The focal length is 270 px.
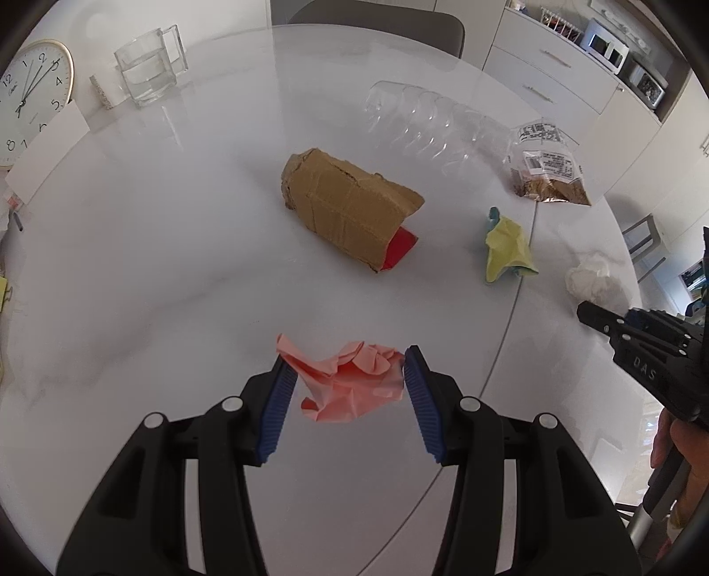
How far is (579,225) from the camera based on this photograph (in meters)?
0.217

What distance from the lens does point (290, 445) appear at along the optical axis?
0.132m

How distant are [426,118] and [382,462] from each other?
241mm

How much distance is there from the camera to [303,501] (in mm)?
119

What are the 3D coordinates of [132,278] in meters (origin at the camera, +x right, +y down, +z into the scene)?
(-0.166, -0.008, 0.162)

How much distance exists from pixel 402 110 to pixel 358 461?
0.812 feet

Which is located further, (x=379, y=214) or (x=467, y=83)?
(x=467, y=83)

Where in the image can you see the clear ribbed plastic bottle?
(425, 128)

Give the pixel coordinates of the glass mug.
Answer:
(148, 66)

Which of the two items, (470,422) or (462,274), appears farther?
(462,274)

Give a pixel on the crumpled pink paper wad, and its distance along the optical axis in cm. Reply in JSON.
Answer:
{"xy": [350, 380], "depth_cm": 10.7}

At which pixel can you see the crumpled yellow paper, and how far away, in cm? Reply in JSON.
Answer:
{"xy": [505, 252], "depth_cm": 16.7}

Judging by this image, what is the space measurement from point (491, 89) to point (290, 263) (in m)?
0.459

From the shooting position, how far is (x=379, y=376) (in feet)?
0.368

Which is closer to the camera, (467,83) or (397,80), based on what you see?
(397,80)

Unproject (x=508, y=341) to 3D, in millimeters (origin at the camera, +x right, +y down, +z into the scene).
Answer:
(110, 36, 163)

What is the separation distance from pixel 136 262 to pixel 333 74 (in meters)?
0.334

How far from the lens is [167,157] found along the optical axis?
0.697 ft

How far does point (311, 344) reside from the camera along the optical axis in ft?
0.509

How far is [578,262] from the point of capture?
196 mm

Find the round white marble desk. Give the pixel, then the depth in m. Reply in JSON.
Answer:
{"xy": [177, 274], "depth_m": 0.165}

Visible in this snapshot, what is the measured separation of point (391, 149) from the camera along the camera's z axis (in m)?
0.225
